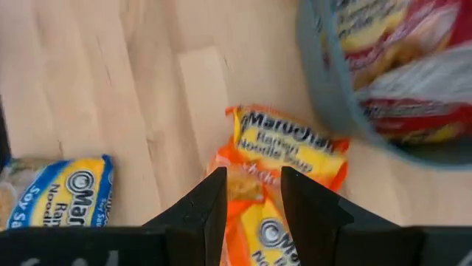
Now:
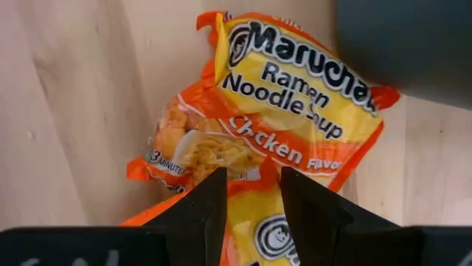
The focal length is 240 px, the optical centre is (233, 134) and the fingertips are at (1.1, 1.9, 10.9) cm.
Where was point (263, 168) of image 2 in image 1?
[263, 192]
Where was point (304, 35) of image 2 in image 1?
[280, 115]
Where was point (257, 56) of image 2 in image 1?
[253, 129]
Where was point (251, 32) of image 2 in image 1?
[250, 116]
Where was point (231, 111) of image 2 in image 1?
[243, 159]
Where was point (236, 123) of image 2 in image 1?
[247, 166]
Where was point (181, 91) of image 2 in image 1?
[217, 150]
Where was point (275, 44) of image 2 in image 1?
[263, 122]
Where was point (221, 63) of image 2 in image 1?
[236, 134]
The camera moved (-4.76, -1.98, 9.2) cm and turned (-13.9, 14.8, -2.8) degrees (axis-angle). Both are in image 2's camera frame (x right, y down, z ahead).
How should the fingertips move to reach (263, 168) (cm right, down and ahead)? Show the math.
Same point in image 1: (263, 192)
Lens distortion: small
Corrected for the turn = (263, 192) rotated by (13.9, -14.8, 2.8) degrees = (199, 132)
Disparity in x = 199 - 263 = -64 px
Pixels from centre = 199 - 233 = -34 px
Depth = (focal length * move right - pixels from centre * move ahead) / disparity = (240 * (-4.76) - (-34) * 9.2) / (-64) = (-1142.4 - (-312.8)) / (-64) = -829.6 / (-64) = 13.0 cm
Right of the camera = (x - centre x) * depth / focal length = (263 - 233) * 13.0 / 240 = 1.6 cm
Down from the camera = (y - centre y) * depth / focal length = (168 - 134) * 13.0 / 240 = 1.8 cm
Offset = (right, down, depth) - fingertips = (1.6, 1.8, 13.0) - (1.1, 1.9, 10.9) = (0.5, -0.1, 2.1) cm
Between the fingers? no
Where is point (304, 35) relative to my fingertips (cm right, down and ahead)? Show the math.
Same point in image 1: (280, 115)
Lens distortion: small
Corrected for the turn = (280, 115) rotated by (13.9, -14.8, 2.8) degrees = (220, 56)
Disparity in x = 220 - 304 = -84 px
Pixels from centre = 220 - 233 = -13 px
Depth = (focal length * move right - pixels from centre * move ahead) / disparity = (240 * (-4.76) - (-13) * 9.2) / (-84) = (-1142.4 - (-119.6)) / (-84) = -1022.8 / (-84) = 12.2 cm
Right of the camera = (x - centre x) * depth / focal length = (304 - 233) * 12.2 / 240 = 3.6 cm
Down from the camera = (y - centre y) * depth / focal length = (35 - 134) * 12.2 / 240 = -5.0 cm
Offset = (right, down, depth) - fingertips = (3.6, -5.0, 12.2) - (1.1, 1.9, 10.9) = (2.5, -6.9, 1.3) cm
Between the fingers? no
